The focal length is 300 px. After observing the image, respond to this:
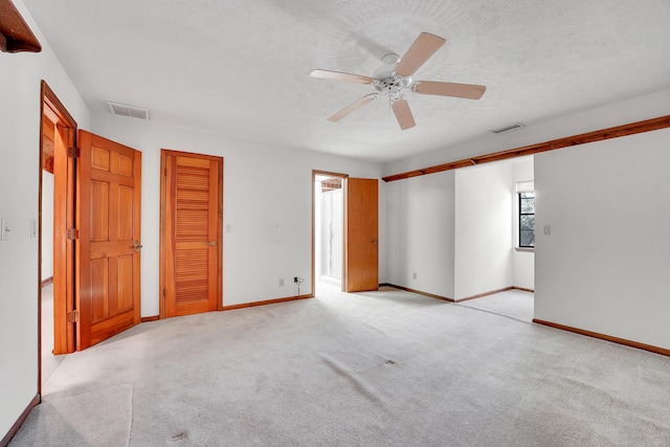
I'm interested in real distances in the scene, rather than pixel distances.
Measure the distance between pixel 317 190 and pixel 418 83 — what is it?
528 centimetres

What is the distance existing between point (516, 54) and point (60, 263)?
13.7 feet

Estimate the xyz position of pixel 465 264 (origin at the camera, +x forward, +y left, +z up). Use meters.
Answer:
(4.87, -2.09, -0.66)

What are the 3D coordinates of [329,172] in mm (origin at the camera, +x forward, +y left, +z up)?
(5258, 100, 891)

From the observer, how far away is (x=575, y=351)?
2.89 meters

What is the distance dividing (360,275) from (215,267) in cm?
256

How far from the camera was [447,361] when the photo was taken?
2.64 metres

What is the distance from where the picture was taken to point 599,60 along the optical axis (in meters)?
2.28

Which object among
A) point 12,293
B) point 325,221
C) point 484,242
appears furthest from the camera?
point 325,221

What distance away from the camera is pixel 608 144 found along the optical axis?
317 centimetres

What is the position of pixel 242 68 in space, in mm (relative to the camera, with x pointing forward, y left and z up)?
(2412, 738, 1234)

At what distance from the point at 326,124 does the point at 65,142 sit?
2552 millimetres

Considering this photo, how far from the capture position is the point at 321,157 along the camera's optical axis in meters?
5.16

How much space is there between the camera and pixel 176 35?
2.00 metres

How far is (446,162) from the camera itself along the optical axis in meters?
4.82

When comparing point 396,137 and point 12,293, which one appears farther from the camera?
point 396,137

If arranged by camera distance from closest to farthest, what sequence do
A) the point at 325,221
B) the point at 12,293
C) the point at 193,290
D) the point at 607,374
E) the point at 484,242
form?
the point at 12,293
the point at 607,374
the point at 193,290
the point at 484,242
the point at 325,221

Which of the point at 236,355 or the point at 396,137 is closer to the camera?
the point at 236,355

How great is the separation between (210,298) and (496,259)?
4.78m

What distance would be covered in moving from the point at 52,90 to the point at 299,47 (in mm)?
1870

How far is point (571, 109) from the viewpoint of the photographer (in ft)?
10.6

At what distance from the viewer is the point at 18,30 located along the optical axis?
139 cm

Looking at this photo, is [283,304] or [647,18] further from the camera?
[283,304]
